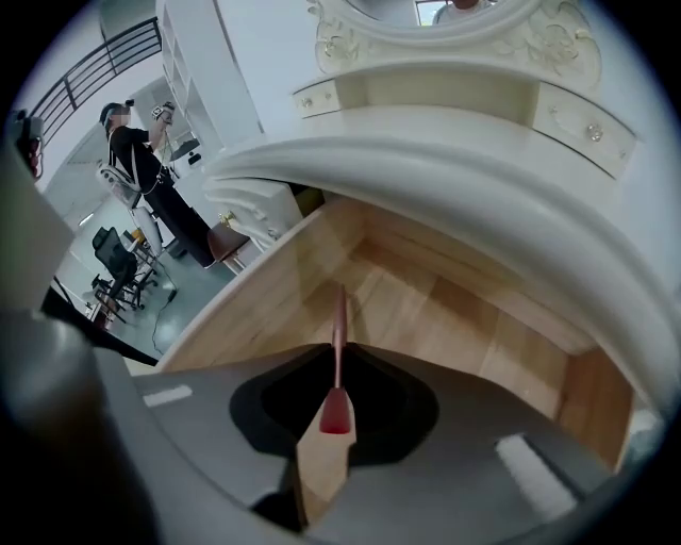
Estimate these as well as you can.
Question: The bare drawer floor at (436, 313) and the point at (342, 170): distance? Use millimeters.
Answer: 155 mm

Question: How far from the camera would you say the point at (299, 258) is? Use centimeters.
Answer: 14.8 cm

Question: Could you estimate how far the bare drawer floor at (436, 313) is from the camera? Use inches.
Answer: 5.8 in

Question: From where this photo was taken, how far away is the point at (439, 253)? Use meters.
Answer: 0.151 m

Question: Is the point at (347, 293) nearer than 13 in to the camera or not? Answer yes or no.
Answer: yes

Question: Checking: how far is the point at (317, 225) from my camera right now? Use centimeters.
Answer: 14.6 cm

